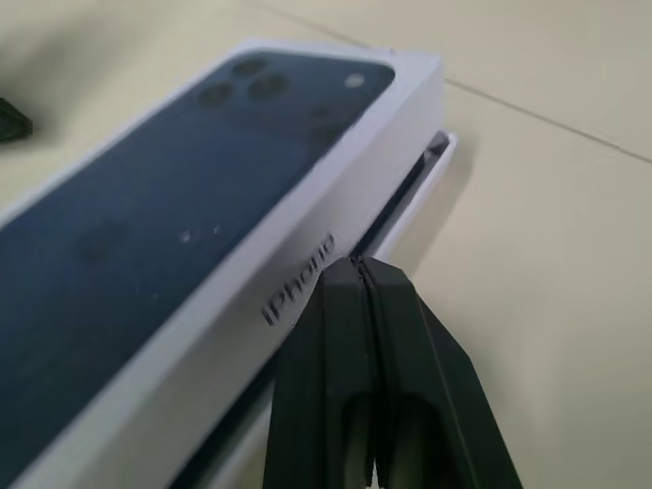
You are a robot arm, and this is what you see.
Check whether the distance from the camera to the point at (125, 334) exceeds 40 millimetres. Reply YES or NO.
YES.

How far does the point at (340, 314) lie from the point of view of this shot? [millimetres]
68 millimetres.

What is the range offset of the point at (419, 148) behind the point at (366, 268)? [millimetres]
46 millimetres.

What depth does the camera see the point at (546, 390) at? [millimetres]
109 millimetres.

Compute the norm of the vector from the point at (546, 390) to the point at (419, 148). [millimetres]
79 millimetres.

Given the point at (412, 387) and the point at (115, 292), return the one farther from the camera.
The point at (115, 292).

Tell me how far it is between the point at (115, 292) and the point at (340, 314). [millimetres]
54 millimetres.

